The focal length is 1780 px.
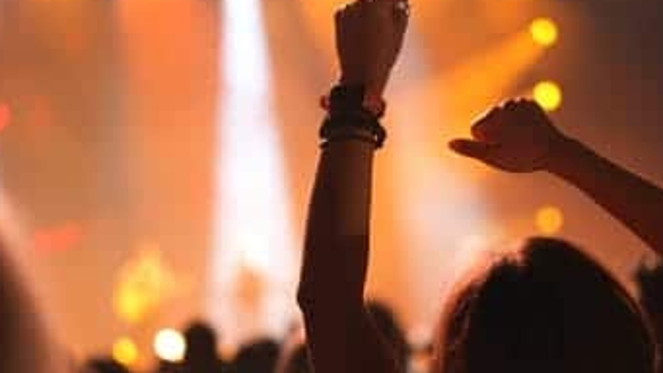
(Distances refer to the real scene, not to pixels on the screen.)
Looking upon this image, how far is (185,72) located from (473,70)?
224 centimetres

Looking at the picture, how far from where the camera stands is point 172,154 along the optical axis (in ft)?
45.9

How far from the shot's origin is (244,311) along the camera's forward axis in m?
13.6

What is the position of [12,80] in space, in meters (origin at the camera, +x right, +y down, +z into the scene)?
(-2.41, -0.80, 13.52)

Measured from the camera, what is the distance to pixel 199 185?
1396cm

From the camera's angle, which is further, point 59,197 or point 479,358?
point 59,197

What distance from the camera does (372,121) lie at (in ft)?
6.94

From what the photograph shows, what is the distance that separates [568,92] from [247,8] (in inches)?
101

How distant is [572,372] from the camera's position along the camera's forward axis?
72.0 inches

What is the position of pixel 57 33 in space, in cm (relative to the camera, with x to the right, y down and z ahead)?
(-207, -115, 1355)

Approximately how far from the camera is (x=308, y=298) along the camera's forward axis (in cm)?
202

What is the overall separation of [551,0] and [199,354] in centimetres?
805

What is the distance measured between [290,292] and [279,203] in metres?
0.76

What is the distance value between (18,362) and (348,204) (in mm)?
736

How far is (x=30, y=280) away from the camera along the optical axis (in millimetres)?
1404

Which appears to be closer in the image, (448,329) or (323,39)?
(448,329)

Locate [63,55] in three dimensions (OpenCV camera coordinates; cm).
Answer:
(-205, -100, 1367)

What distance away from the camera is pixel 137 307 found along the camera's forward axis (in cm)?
1351

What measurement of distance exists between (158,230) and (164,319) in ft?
2.56

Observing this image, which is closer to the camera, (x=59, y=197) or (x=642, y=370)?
(x=642, y=370)

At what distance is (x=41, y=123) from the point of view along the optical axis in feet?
45.2
